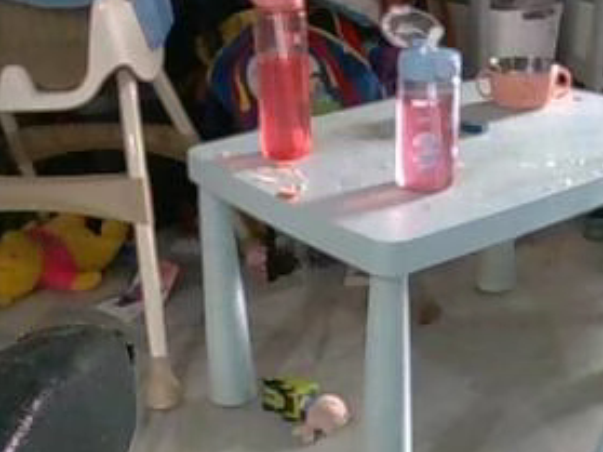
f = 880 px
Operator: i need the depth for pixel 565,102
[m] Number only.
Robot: 1.51
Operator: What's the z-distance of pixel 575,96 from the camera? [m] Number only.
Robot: 1.55
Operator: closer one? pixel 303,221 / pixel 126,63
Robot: pixel 303,221
